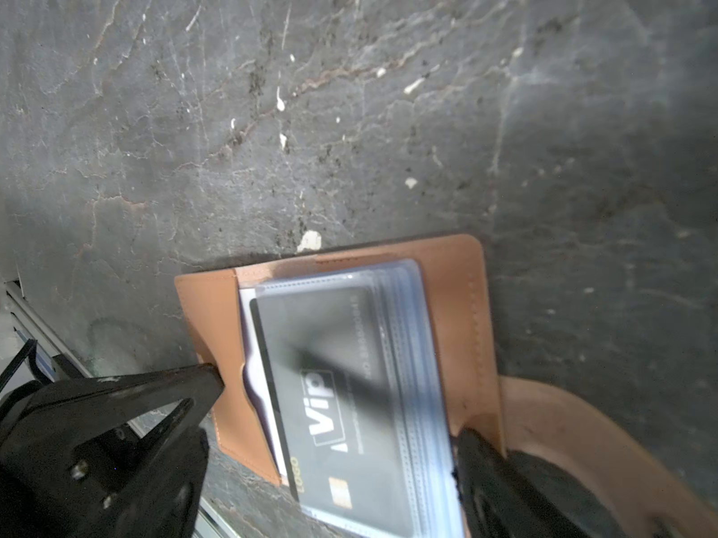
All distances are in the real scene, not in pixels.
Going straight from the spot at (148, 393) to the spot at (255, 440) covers 5.7 cm.
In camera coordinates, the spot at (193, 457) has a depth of 7.7 cm.
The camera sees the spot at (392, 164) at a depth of 9.8 cm.
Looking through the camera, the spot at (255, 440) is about 15.6 cm away.
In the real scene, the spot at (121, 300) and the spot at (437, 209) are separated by 24.4 cm, point to point.
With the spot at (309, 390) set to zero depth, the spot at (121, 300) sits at 10.5 cm.
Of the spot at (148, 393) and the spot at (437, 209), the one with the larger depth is the spot at (148, 393).
